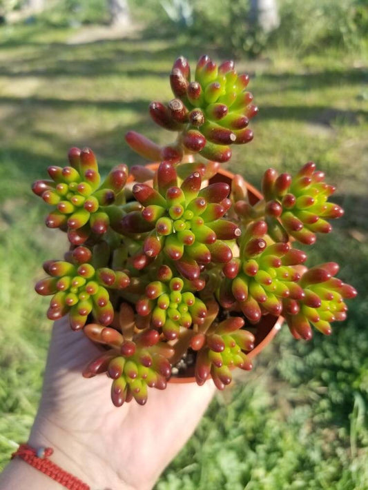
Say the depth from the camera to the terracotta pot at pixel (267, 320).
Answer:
About 13.1 inches from the camera.
